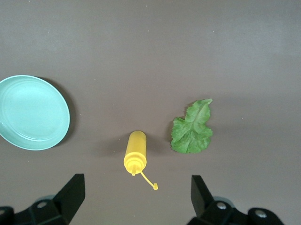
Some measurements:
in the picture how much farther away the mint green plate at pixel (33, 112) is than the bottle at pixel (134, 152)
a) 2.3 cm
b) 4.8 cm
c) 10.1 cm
c)
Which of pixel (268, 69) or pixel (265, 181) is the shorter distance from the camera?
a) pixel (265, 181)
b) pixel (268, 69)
b)
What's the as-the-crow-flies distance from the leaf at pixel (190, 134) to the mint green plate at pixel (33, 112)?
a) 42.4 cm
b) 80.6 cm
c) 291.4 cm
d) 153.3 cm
a)
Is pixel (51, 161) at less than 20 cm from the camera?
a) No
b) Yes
a)
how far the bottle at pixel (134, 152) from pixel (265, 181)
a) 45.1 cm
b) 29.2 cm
a)
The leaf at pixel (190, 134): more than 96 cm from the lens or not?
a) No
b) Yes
a)
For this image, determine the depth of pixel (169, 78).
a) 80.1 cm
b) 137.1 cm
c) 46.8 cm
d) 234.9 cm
c)
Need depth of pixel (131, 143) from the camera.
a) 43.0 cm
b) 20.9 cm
a)
